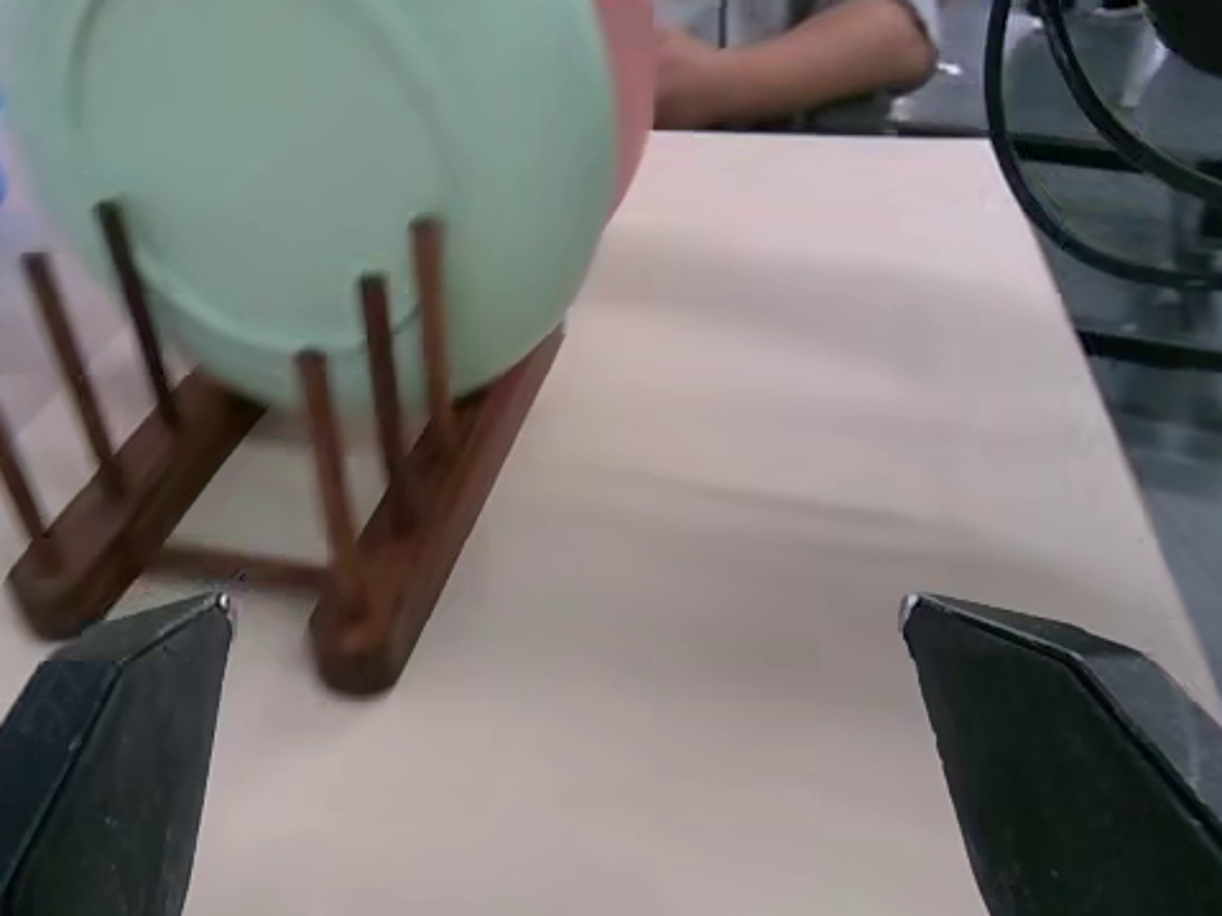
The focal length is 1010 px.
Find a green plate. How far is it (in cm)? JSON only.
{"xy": [271, 118], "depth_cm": 27.3}
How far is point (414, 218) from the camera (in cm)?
28.1
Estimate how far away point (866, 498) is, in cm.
32.7
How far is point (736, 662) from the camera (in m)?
0.275
